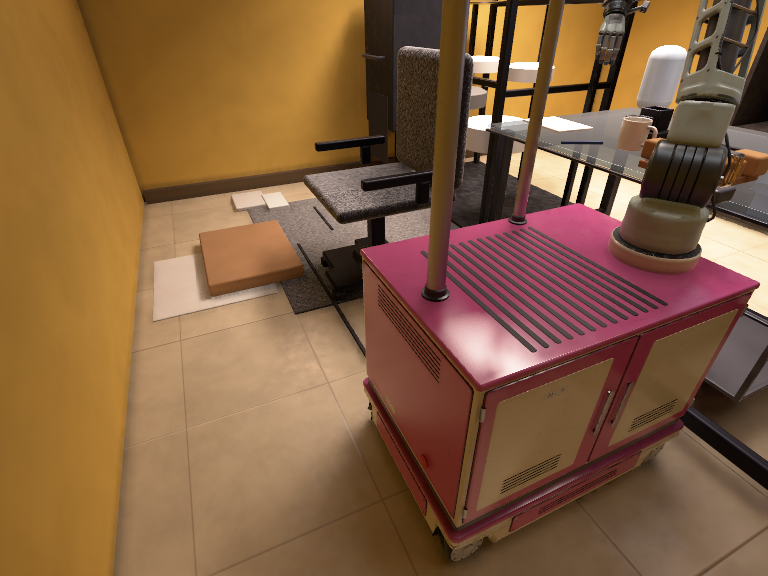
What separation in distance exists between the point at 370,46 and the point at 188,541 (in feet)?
9.940

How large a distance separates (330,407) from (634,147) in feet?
4.286

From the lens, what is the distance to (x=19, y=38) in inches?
50.39

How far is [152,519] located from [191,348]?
0.699 metres

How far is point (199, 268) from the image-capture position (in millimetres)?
2199

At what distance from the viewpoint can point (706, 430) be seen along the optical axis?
121.9cm

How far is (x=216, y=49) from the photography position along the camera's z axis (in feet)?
9.008

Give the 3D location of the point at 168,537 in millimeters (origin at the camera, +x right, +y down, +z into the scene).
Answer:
(-550, 636, 1070)

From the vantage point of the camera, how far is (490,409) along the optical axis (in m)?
0.706

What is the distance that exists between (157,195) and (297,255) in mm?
1402

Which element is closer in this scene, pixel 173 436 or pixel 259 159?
pixel 173 436

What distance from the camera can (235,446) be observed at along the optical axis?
129.5cm

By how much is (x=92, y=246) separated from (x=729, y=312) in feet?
6.220

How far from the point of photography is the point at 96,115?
2125 millimetres

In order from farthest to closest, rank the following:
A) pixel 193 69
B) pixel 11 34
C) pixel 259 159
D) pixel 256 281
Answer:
pixel 259 159 > pixel 193 69 > pixel 256 281 > pixel 11 34

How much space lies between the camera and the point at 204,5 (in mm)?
2609

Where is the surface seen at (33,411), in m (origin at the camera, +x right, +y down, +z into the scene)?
(-0.691, 0.244, 0.827)

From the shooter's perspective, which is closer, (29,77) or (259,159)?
(29,77)

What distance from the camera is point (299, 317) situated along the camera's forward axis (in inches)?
72.76

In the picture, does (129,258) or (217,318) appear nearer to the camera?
(217,318)

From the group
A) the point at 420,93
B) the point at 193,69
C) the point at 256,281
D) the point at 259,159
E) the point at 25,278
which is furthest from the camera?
the point at 259,159

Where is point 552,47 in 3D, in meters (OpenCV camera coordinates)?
(0.380, -0.543, 0.946)

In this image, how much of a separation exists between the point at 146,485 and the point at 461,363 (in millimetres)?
1033
